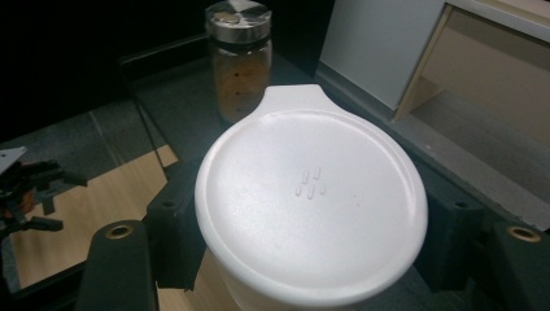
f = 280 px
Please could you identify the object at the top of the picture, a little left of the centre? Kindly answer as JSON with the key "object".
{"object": "glass jar with a metal top"}
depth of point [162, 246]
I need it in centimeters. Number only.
7.1
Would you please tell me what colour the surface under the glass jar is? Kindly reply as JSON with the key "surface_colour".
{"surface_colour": "dark grey"}
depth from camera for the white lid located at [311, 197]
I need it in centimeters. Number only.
7.4
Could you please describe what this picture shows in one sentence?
A round white lid with a tab is seen up close between dark gripper fingers, with a metal-topped glass jar of brownish contents behind it and a pale cabinet or shelf at the right.
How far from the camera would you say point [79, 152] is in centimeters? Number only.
151.0
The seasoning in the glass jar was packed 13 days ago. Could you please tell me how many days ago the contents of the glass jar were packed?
The contents of the glass jar were packed 13 days ago.
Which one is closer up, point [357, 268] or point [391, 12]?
point [357, 268]
